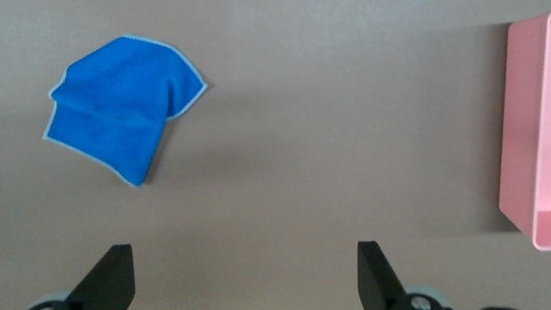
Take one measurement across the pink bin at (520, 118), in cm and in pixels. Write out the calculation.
Physical size ≈ 31.3 cm
Opposite edges: (542, 16), (542, 250)
Apparent size = 250 - 16 = 234 px
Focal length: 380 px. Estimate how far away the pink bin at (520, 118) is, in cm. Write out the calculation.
Depth = focal length · physical size / apparent size = 380 · 31.3 / 234 = 50.8 cm
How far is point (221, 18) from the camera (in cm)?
57.6
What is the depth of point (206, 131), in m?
0.607
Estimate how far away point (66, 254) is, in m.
0.654
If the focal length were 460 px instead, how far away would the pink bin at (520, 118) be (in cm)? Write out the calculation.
Depth = focal length · physical size / apparent size = 460 · 31.3 / 234 = 61.5 cm
